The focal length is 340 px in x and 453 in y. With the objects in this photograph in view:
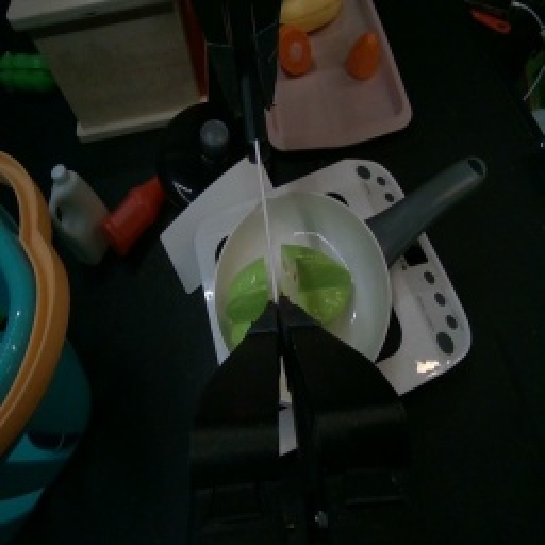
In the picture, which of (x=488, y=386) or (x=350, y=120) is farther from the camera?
(x=350, y=120)

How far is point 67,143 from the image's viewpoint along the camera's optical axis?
376mm

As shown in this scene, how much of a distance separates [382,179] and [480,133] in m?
0.120

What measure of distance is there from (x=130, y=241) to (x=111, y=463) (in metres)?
0.141

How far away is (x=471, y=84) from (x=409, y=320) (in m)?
0.235

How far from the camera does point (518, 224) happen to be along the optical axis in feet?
1.001

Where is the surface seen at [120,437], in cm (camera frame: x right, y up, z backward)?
(-12.0, -9.6, -25.9)

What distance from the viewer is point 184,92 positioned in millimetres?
360

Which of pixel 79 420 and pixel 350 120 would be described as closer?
pixel 79 420

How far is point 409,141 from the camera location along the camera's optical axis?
0.343 metres

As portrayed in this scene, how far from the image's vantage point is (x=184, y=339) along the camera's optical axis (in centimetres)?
28.4

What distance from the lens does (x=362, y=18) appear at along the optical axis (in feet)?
1.306

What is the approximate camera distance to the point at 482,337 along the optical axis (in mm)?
273

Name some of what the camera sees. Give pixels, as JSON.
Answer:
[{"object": "white pan", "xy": [352, 288]}]

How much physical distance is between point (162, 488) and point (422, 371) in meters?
0.208

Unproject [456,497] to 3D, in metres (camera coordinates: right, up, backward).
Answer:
(0.132, -0.120, -0.238)

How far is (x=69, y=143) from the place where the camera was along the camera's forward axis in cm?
37.6
